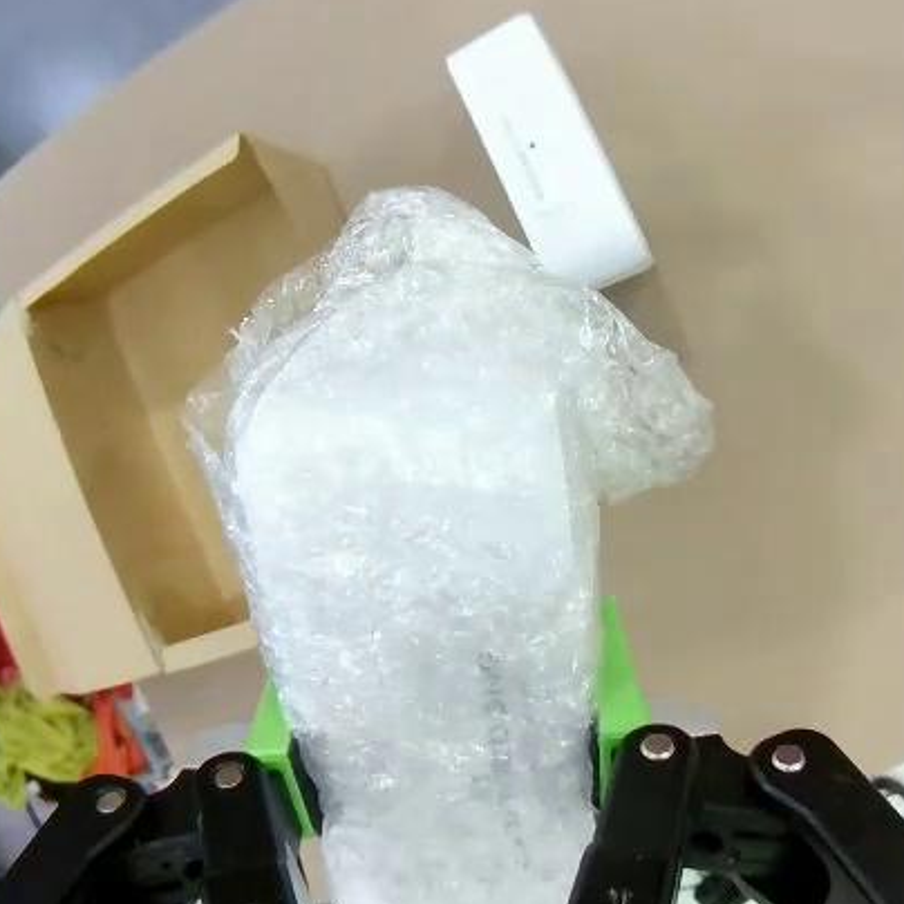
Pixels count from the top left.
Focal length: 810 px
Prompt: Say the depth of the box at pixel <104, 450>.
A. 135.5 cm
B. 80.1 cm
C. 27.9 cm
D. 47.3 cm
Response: D.

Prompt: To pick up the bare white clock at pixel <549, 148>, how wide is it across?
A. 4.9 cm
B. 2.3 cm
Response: A.

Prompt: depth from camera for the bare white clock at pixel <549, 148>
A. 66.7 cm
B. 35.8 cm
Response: B.

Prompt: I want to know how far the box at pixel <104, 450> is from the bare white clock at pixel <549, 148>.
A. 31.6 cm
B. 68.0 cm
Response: A.

